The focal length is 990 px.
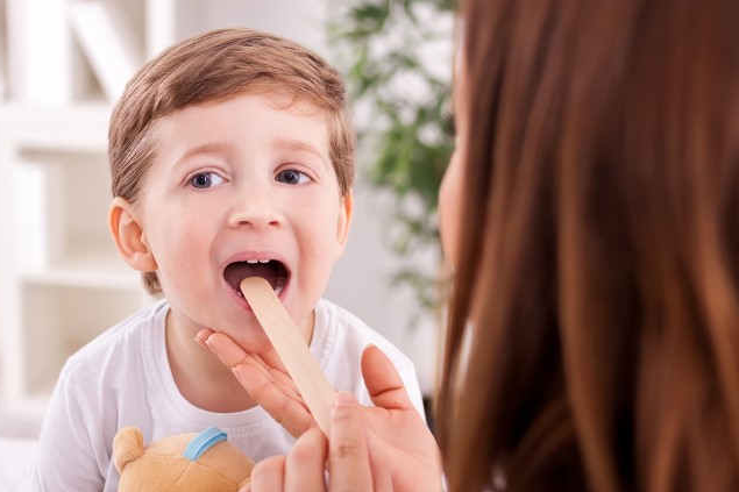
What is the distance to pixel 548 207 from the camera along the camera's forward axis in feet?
1.78

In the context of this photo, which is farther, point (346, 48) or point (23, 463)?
point (346, 48)

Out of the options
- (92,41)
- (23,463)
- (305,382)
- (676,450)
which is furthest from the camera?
(92,41)

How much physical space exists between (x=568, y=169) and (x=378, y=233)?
86.6 inches

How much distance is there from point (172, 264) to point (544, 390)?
428mm

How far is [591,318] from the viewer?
536 millimetres

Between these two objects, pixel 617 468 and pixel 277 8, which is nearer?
pixel 617 468

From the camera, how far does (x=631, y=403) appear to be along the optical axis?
22.6 inches

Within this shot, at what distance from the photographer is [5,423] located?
2.59 m

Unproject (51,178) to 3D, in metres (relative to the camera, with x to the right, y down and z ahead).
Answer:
(-0.73, -0.16, 2.28)

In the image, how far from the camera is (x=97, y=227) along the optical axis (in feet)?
8.57

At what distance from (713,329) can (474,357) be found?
15cm

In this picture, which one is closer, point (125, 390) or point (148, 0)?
point (125, 390)

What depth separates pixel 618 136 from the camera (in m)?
0.51

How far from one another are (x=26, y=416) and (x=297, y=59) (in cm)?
182

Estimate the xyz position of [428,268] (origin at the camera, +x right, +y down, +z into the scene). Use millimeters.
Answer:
(158, 59, 2643)

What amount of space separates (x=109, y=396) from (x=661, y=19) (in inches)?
28.7

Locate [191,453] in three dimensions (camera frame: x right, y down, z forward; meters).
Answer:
(-0.16, 0.19, 0.90)

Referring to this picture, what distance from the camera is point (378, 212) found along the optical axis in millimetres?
2637

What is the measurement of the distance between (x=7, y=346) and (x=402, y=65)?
3.85 ft

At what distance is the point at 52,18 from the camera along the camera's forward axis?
218 cm

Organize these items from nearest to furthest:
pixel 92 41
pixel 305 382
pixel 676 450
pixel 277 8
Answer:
pixel 676 450 < pixel 305 382 < pixel 92 41 < pixel 277 8

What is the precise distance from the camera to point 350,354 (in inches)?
40.4
